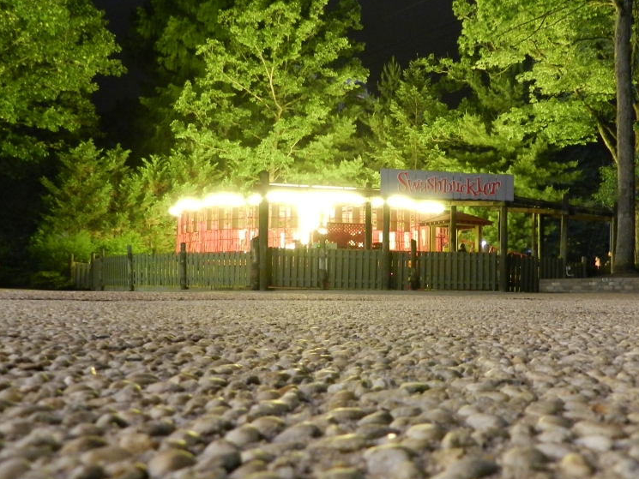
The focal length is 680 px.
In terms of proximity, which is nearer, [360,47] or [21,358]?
[21,358]

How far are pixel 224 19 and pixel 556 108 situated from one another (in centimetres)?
1207

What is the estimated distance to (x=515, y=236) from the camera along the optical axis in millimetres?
30358

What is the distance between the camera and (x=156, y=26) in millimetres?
31405

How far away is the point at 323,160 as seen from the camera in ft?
84.0

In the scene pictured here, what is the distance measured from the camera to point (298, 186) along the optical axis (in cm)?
1876

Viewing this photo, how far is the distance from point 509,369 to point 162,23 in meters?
31.1

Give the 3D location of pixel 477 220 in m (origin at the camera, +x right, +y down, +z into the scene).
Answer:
(5.99, -0.70, 25.62)

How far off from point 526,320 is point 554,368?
2.73 metres

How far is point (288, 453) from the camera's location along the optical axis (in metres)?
1.45

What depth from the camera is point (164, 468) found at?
1.35m

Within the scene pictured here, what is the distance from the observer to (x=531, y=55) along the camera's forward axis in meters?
21.1

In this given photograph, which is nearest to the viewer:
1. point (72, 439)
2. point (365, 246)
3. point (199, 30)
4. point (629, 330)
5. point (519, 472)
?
point (519, 472)

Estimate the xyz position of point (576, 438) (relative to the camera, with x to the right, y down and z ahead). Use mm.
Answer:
(599, 462, 1518)

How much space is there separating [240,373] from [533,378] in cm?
107

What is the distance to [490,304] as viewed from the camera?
833cm

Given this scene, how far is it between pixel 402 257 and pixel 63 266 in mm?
10352

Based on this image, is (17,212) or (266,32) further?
(17,212)

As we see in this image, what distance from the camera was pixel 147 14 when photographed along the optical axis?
31.9 meters

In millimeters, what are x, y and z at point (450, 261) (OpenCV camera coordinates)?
(3795, 653, 19474)

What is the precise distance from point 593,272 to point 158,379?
24.5 meters

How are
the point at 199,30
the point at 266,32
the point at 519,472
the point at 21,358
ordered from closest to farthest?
the point at 519,472 → the point at 21,358 → the point at 266,32 → the point at 199,30

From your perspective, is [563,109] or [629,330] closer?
[629,330]
